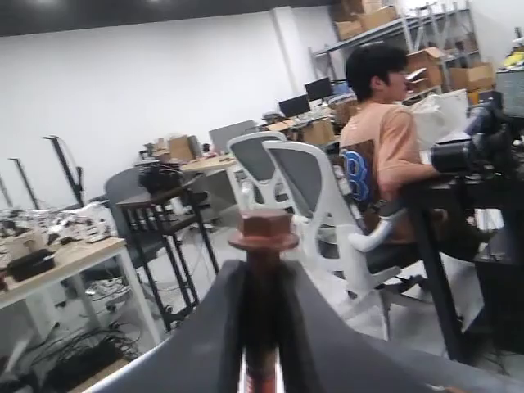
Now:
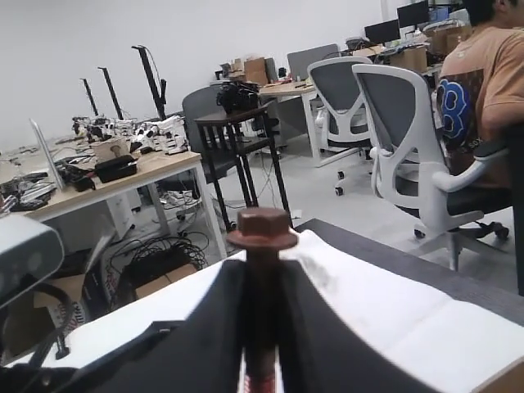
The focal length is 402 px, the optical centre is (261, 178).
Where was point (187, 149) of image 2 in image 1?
[111, 235]
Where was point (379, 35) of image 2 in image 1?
[292, 109]
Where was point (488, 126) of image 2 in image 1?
[386, 188]
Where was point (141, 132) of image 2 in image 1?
[58, 222]
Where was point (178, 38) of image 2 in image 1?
[99, 122]
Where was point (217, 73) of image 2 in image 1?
[141, 152]
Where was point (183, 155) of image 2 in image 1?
[106, 241]
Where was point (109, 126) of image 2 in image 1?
[24, 218]
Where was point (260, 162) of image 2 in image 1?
[193, 238]
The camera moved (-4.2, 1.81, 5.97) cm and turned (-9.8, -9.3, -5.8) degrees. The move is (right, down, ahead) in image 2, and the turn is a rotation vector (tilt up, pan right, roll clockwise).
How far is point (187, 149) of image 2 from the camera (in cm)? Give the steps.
Match in image 1: (111, 235)
Lens distortion: small
Corrected for the turn = (111, 235) rotated by (9.8, 9.3, 5.8) degrees = (181, 153)
Shift in x = 181 - 187 = -6 px, too small to triangulate
Estimated depth ≈ 210.8 cm
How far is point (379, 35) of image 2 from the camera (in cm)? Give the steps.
Match in image 1: (292, 109)
Lens distortion: small
Corrected for the turn = (292, 109) rotated by (9.8, 9.3, 5.8) degrees = (373, 39)
Shift in x = 373 - 379 = -6 px, too small to triangulate
Estimated depth ≈ 589.3 cm
